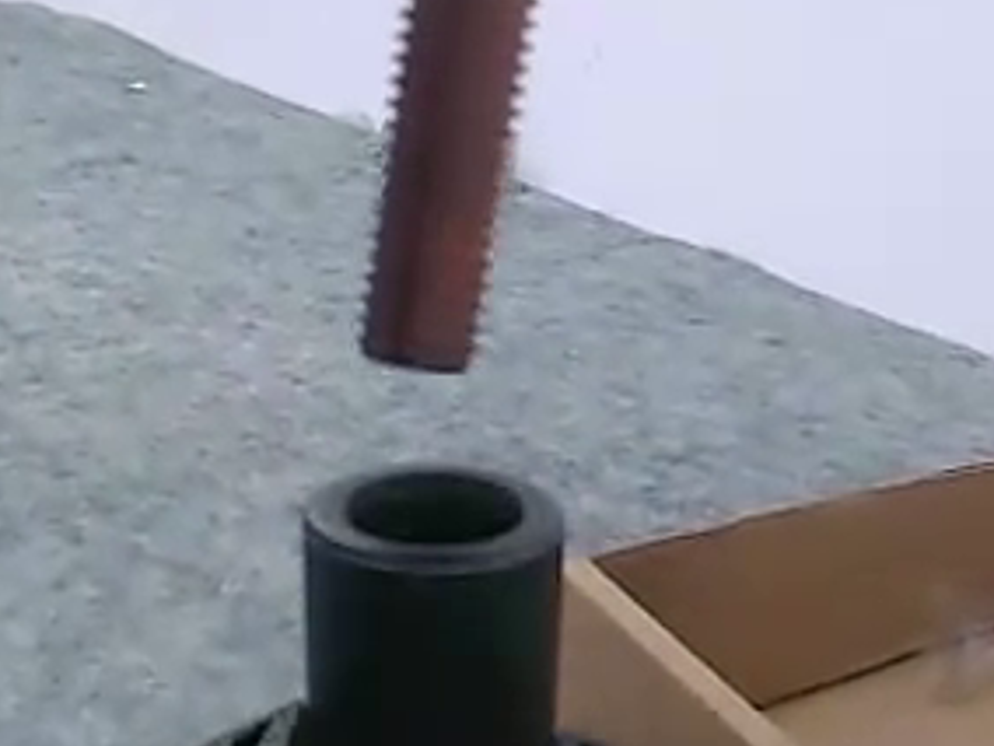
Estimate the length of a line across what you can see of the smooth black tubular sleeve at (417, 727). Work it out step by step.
Actual size: about 1.9 cm
Opposite edges: (300, 726), (552, 730)
Apparent size = sqrt((552 - 300)^2 + (730 - 726)^2) = 252 px
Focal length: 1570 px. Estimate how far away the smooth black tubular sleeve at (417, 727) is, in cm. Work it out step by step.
Distance = focal length * actual size / apparent size = 1570 * 1.9 / 252 = 11.8 cm
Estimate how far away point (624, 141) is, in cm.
58.0
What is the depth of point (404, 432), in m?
0.39
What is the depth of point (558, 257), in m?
0.54
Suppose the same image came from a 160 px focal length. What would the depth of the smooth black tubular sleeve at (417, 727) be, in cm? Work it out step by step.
Distance = focal length * actual size / apparent size = 160 * 1.9 / 252 = 1.2 cm
